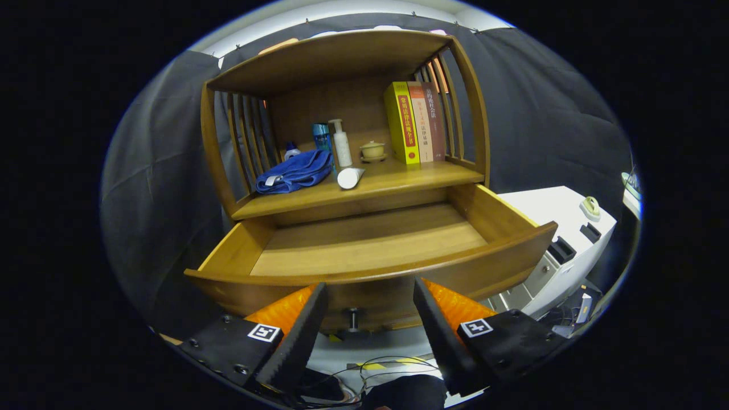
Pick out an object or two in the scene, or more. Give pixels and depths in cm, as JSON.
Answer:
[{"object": "drawer", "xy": [364, 250], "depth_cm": 38.5}]

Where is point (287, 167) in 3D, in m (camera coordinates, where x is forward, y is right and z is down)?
(0.448, -0.218, -0.138)

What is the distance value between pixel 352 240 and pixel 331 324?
24.5cm

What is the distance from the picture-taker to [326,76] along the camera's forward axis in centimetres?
46.8

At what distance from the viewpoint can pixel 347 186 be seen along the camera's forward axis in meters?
0.361

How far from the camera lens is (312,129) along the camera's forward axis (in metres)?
0.559

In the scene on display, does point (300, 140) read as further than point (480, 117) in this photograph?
Yes

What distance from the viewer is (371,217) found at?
514mm

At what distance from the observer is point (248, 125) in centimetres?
45.4

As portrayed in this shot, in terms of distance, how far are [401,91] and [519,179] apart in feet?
3.528

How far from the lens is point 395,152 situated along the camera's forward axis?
0.624 m

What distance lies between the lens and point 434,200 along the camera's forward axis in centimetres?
52.5

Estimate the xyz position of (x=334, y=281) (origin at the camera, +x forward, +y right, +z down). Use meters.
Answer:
(0.169, -0.035, 0.077)

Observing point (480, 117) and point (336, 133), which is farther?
point (336, 133)

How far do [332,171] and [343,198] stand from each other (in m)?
0.293

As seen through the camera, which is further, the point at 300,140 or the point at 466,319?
the point at 300,140

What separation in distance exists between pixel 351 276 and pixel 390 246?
0.220m

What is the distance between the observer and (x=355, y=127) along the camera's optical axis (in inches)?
24.43
